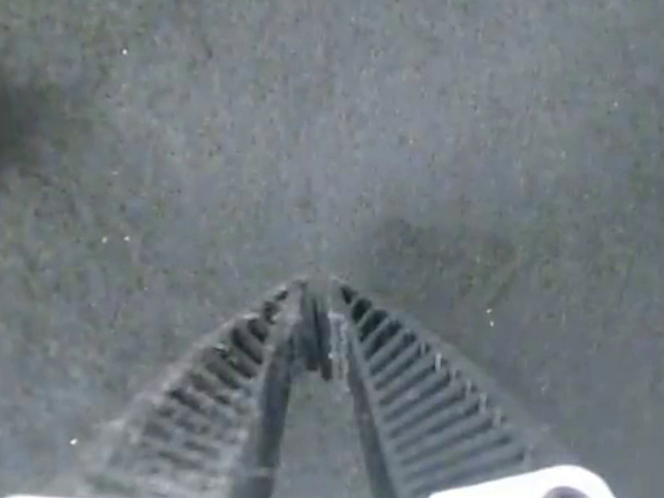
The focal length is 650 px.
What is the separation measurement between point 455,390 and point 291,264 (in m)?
0.065

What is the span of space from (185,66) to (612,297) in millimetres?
114

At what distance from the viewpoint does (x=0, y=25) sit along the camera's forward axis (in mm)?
151

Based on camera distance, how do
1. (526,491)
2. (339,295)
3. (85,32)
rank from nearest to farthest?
(526,491)
(339,295)
(85,32)

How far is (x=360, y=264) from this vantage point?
0.502 ft

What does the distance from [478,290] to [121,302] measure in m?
0.082

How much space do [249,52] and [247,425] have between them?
0.092 metres

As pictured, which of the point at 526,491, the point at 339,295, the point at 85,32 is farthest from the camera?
the point at 85,32

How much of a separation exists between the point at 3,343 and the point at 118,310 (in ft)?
0.085

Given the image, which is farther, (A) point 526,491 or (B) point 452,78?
(B) point 452,78

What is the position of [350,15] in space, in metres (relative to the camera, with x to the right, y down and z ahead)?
(0.004, -0.055, 0.152)

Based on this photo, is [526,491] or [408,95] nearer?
[526,491]

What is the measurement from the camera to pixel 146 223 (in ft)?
0.499

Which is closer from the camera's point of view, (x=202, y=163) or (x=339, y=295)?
(x=339, y=295)

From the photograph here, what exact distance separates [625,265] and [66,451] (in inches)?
5.32

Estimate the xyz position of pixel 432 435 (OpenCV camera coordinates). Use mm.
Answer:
(14, 25, 91)

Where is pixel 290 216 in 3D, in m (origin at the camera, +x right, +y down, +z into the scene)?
(-0.010, -0.008, 0.152)

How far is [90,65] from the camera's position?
151 millimetres

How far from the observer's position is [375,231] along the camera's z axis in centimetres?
15.3

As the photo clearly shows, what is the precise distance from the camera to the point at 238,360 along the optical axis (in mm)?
105

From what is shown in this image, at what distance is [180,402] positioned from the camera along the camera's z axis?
95 mm

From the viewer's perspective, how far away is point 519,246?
0.503 feet

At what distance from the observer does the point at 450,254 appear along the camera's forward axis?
153 millimetres
